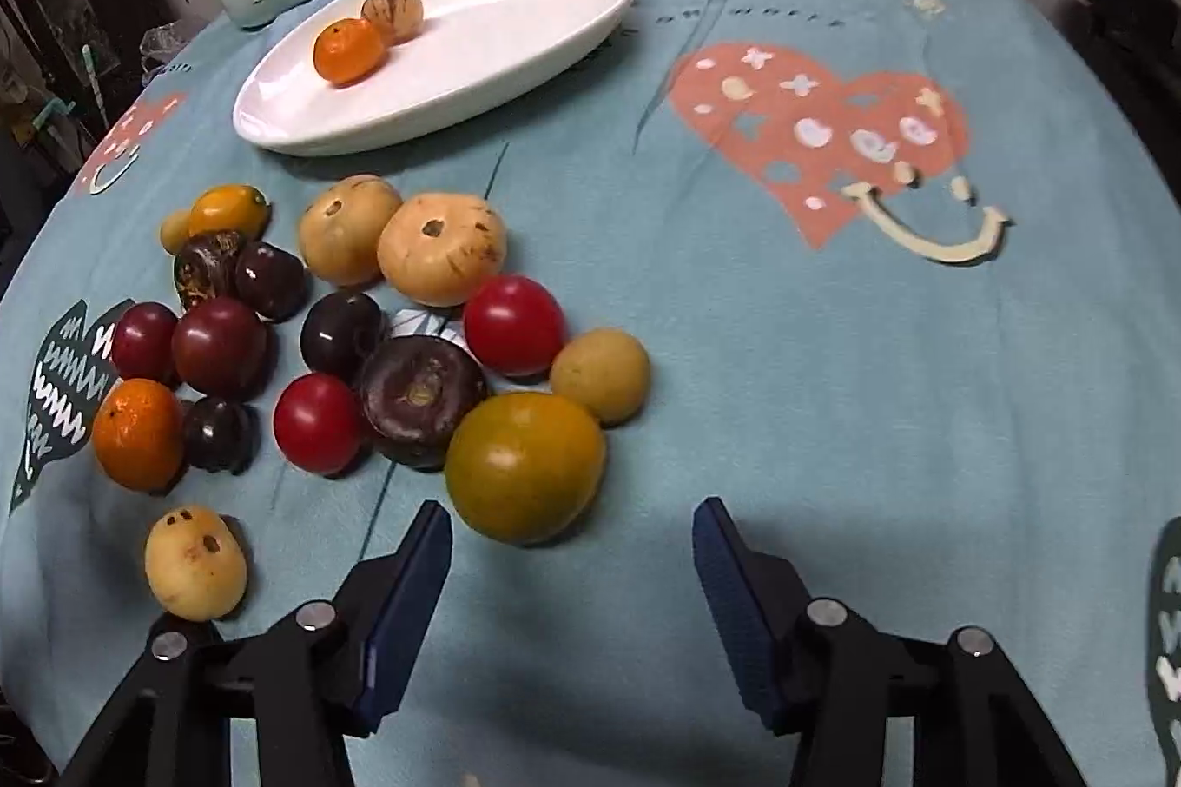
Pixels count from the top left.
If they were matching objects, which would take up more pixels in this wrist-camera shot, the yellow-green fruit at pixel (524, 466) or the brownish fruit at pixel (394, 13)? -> the yellow-green fruit
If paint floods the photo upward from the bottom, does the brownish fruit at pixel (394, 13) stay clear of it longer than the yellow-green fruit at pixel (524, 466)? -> yes
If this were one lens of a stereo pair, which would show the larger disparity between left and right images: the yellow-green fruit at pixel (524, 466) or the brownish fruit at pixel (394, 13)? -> the yellow-green fruit
